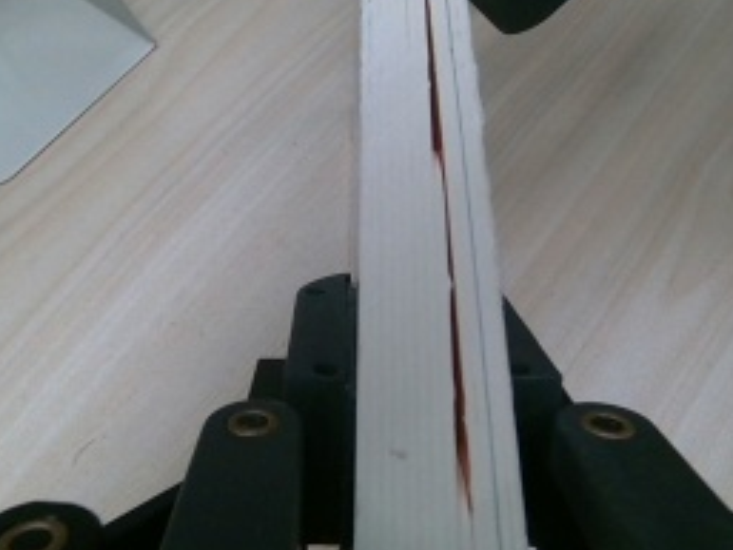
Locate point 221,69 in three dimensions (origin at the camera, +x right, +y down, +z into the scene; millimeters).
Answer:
(-57, -79, 241)

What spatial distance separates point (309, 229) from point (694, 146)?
0.473 feet

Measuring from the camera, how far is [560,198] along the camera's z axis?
22.1cm

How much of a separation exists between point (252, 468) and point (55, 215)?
0.596 feet

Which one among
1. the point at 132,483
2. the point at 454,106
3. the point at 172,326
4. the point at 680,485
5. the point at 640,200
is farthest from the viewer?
the point at 640,200

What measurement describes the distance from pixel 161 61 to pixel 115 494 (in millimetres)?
162

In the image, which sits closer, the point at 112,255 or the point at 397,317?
the point at 397,317

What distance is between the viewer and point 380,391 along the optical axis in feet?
0.24

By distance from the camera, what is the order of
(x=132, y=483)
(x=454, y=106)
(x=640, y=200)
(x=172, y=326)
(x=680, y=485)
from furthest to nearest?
(x=640, y=200) → (x=172, y=326) → (x=132, y=483) → (x=454, y=106) → (x=680, y=485)

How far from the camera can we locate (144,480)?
17.8 cm

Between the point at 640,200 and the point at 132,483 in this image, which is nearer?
the point at 132,483

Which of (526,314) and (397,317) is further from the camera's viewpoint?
(526,314)

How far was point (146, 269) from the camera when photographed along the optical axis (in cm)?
20.6

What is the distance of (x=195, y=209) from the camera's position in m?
0.21

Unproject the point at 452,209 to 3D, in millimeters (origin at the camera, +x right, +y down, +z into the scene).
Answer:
(12, -9, 90)

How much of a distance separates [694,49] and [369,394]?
241 millimetres

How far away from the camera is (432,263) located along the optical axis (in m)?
0.09

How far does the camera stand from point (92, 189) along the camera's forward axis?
218mm

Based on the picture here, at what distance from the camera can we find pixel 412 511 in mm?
66

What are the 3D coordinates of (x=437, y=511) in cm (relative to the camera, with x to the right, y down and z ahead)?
(0.8, 2.6, 6.6)

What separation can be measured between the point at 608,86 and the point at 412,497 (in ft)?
0.71

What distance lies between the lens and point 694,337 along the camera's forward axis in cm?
20.2

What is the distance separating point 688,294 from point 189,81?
195 mm
